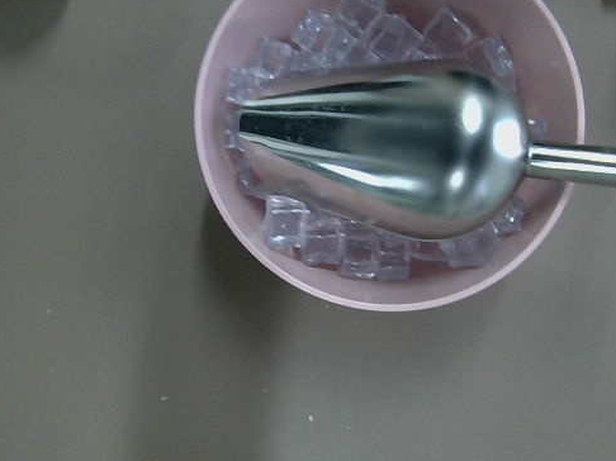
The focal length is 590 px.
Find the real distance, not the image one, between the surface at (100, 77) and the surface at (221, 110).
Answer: around 5.2 inches
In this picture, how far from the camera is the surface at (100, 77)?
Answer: around 15.9 inches
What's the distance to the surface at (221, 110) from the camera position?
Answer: around 12.6 inches
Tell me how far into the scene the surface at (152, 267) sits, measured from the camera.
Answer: around 15.4 inches
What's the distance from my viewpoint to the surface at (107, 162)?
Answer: around 15.7 inches
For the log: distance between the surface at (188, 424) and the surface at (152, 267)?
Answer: around 4.2 inches
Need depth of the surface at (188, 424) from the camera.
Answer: around 15.0 inches
